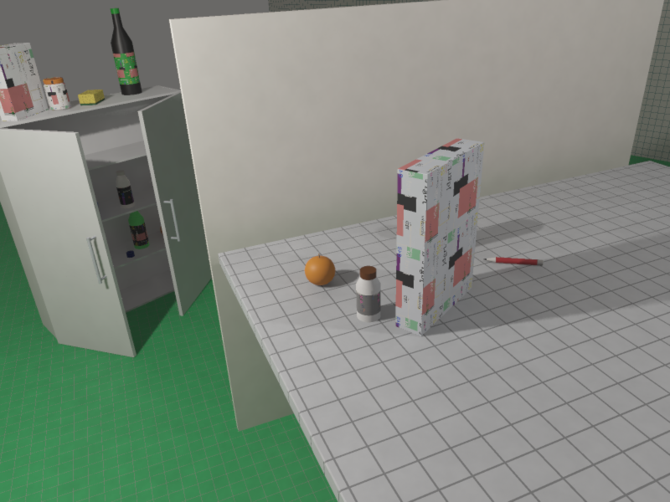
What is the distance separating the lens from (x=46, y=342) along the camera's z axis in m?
2.077

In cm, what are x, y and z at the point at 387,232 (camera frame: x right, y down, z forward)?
(12.9, -4.6, 134.2)

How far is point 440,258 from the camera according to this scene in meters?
0.939

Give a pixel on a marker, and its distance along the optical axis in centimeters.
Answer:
(516, 261), 116.7 centimeters

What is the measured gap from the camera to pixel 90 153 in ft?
6.951

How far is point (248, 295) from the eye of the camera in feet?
3.622

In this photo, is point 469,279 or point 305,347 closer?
point 305,347

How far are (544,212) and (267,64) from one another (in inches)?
30.93

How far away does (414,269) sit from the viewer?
909 millimetres

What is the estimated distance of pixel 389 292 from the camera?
3.588ft

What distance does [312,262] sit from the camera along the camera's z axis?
1.104 m

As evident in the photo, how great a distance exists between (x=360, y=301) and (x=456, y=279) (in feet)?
0.617

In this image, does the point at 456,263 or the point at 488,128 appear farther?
the point at 488,128

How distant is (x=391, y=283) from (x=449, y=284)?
157mm

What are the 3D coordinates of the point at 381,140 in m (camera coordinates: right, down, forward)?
(0.121, -0.288, 1.415)

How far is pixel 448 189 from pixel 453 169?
0.033 meters

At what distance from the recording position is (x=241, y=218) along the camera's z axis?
53.26 inches

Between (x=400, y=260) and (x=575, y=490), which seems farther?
(x=400, y=260)
